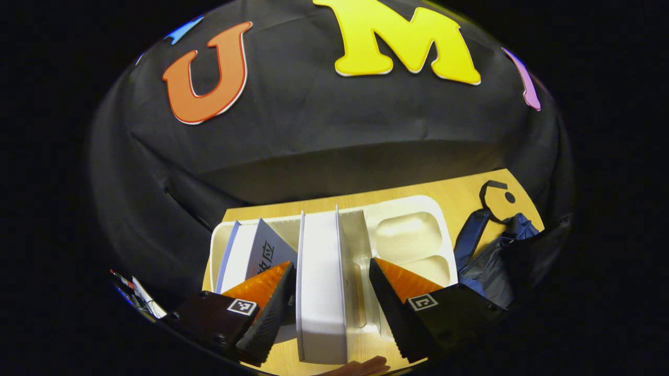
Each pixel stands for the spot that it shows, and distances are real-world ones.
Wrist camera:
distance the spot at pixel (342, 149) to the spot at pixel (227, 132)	278 mm
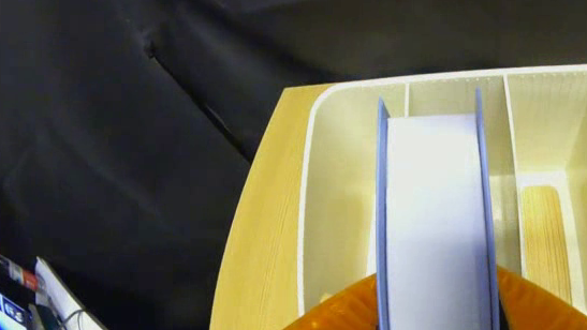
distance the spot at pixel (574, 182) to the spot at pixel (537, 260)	98 mm
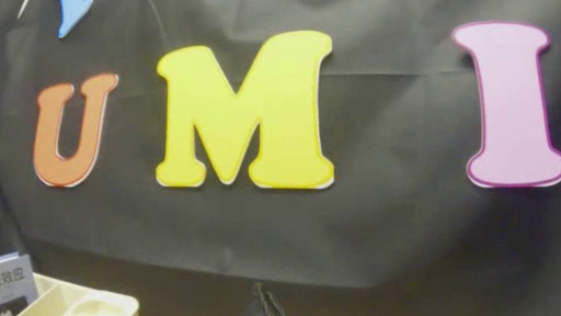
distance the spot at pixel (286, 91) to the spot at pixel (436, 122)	268 mm
